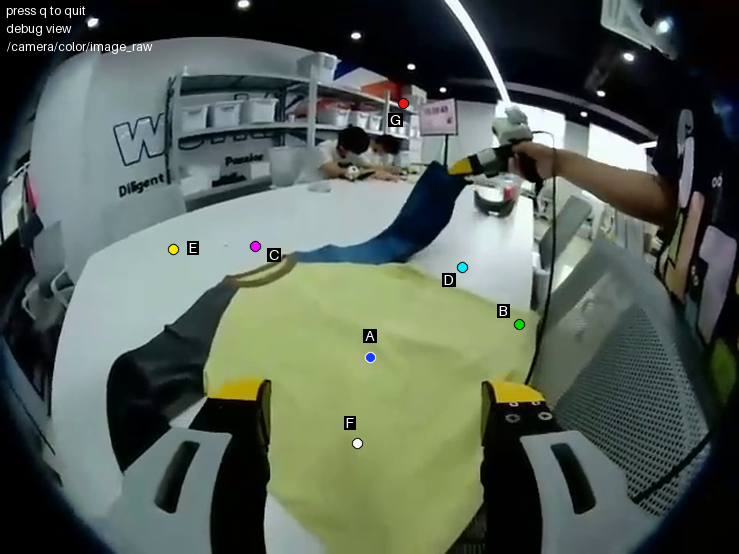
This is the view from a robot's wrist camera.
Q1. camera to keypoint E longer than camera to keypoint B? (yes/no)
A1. yes

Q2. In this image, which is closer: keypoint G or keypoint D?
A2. keypoint D

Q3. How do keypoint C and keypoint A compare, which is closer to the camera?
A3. keypoint A

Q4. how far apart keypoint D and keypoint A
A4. roughly 277 mm

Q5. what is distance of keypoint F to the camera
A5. roughly 157 mm

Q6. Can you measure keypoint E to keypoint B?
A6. roughly 736 mm

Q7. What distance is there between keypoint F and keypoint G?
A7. roughly 5374 mm

